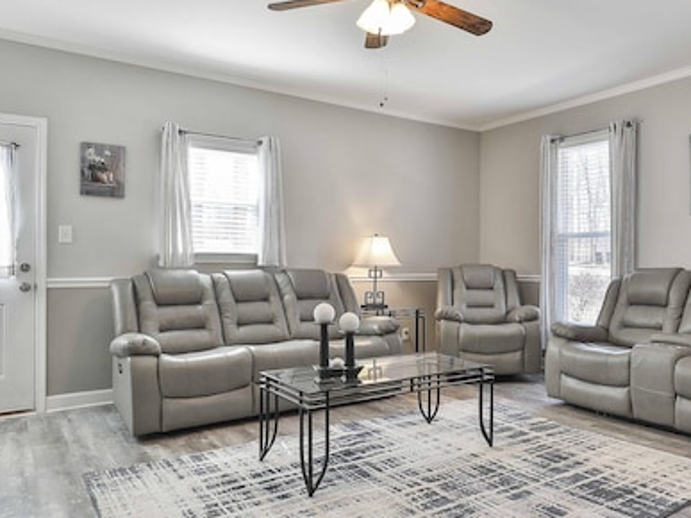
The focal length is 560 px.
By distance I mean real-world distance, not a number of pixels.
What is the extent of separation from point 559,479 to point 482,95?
3.63 meters

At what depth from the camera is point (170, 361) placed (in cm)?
356

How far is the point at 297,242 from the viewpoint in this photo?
5144 mm

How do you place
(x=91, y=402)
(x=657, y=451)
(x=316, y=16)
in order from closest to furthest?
(x=657, y=451), (x=316, y=16), (x=91, y=402)

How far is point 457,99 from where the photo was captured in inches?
208

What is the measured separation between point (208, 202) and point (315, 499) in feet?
9.39

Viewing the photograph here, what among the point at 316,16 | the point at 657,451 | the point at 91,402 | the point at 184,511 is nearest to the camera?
the point at 184,511

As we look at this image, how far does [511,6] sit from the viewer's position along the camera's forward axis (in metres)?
3.34

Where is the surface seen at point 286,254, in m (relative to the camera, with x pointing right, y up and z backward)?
(-0.50, 0.04, -5.08)

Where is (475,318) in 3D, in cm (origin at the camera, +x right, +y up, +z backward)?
(119, -54, -500)

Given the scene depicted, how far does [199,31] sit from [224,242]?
1.64m

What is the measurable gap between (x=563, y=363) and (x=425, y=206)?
8.09ft

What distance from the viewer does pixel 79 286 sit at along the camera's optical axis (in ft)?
14.1

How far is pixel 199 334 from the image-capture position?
13.5 feet

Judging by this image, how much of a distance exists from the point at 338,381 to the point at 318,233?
8.50 ft

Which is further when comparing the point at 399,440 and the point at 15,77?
the point at 15,77

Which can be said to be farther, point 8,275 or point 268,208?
point 268,208

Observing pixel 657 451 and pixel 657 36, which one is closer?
pixel 657 451

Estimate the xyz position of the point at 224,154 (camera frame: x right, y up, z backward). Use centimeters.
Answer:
(-98, 86, -480)

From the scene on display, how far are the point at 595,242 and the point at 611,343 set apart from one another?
1146 mm

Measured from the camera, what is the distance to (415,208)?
19.2 feet

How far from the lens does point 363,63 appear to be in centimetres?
439

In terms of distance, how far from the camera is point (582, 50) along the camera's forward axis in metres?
3.97
